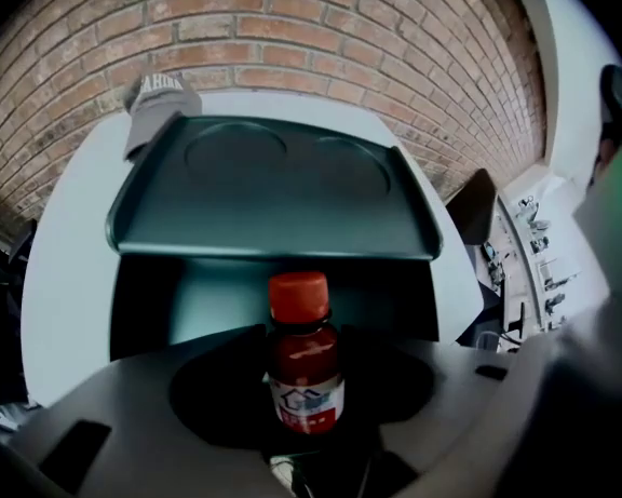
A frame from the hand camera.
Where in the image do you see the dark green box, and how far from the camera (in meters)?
(211, 295), 0.131 m
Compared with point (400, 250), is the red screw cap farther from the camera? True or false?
false
